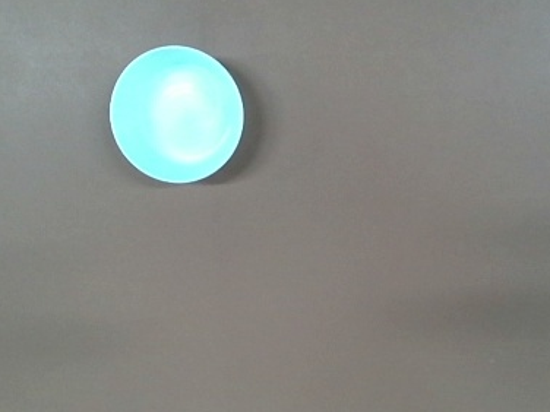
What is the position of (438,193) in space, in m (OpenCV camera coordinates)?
(0.156, -0.012, 0.541)

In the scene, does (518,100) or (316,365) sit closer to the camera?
(518,100)

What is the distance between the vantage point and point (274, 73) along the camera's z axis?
53.4 centimetres

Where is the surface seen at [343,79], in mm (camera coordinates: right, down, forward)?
(63, -117, 531)

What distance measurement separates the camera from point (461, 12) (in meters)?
0.514

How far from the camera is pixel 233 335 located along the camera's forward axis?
1.891ft

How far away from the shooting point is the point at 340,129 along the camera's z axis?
21.18 inches

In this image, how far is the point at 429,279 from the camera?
0.554 m

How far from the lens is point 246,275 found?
1.856 feet

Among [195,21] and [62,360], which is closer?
[195,21]

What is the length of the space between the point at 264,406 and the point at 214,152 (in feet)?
0.886

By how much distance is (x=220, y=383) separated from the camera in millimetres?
586

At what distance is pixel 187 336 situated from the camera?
1.903ft

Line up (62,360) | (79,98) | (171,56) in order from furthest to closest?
(62,360) → (79,98) → (171,56)

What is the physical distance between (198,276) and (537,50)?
38.6 cm

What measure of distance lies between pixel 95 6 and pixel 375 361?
0.439 m

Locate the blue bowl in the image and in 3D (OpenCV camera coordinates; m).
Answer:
[177, 117], at (-0.092, -0.083, 0.539)

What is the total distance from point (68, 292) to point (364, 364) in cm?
31.3
